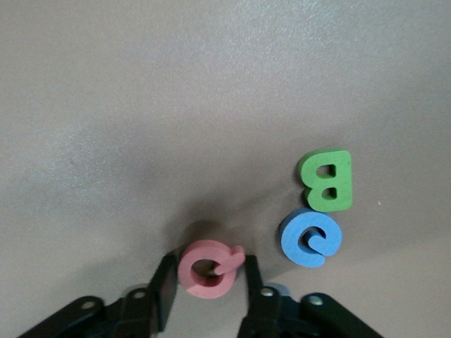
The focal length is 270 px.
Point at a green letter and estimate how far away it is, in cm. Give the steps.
Pixel: (328, 193)
Edges: (323, 149), (328, 211)
Apparent size = √((328 - 323)² + (211 - 149)²) = 62 px
Physical size ≈ 3.2 cm
Depth = focal length × physical size / apparent size = 270 × 3.2 / 62 = 13.9 cm
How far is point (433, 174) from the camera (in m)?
0.141
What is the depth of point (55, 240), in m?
0.153
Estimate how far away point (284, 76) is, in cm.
13.0
